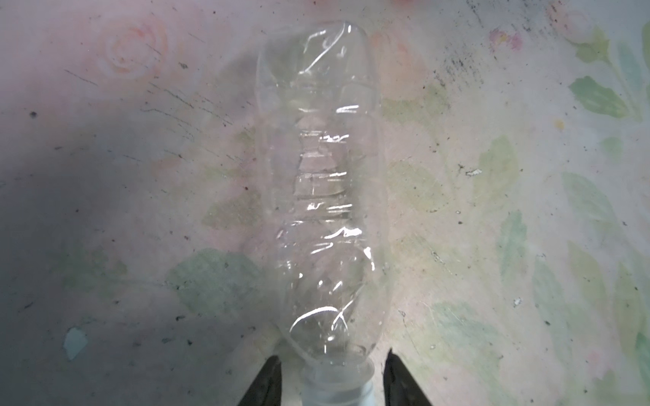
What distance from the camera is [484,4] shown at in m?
0.195

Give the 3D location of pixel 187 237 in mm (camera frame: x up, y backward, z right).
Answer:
(-17, -133, -70)

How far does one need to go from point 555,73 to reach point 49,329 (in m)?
0.339

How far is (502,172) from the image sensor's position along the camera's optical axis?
0.552ft

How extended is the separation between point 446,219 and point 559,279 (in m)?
0.084

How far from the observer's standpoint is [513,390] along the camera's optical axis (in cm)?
13.9

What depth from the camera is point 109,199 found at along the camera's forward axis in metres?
0.132

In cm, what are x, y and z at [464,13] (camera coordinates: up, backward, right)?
(12.8, -19.0, 10.1)

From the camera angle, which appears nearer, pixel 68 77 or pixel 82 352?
pixel 82 352

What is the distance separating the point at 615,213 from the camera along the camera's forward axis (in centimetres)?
17.5

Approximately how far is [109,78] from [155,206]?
0.071m

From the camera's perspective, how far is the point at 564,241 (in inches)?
6.47

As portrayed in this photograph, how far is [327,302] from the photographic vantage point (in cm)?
13.2

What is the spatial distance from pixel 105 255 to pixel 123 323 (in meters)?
0.032

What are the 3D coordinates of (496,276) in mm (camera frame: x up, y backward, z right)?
(-43, -152, 106)

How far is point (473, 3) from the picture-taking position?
0.636ft

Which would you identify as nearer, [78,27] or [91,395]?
[91,395]

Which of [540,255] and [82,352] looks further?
[540,255]

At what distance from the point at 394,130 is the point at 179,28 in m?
0.137

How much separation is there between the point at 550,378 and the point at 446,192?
4.73 inches

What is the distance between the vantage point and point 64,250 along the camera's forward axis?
0.407 ft
